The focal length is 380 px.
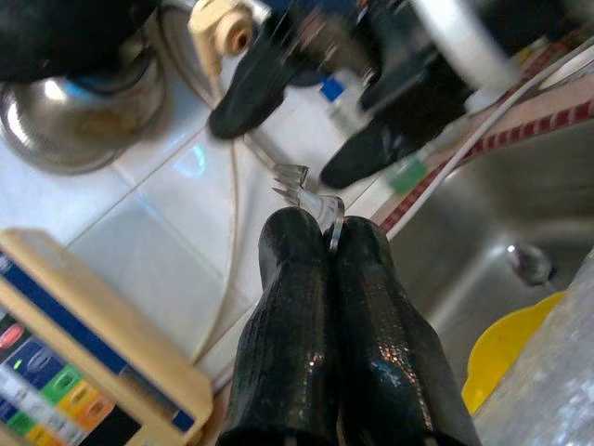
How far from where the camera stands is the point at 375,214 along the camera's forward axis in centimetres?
59.1

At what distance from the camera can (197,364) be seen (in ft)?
1.718

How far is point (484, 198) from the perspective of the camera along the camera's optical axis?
50.9cm

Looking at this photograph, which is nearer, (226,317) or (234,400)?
(234,400)

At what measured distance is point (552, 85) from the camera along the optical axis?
18.99 inches

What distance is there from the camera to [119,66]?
16.37 inches

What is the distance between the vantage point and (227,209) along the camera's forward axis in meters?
0.553

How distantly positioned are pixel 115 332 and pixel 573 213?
1.718 ft

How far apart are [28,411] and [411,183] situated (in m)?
0.518

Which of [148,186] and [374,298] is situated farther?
[148,186]

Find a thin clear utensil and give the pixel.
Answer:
(314, 204)

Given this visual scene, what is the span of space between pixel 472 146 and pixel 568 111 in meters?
0.129

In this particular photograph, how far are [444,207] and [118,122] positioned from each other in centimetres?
43.1

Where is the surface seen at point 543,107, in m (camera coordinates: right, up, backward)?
(0.284, 0.137, -0.433)

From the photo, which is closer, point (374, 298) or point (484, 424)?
point (374, 298)

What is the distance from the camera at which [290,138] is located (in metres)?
0.580

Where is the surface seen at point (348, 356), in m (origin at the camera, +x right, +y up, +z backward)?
(0.008, -0.022, -0.062)

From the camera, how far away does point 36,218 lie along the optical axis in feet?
1.615
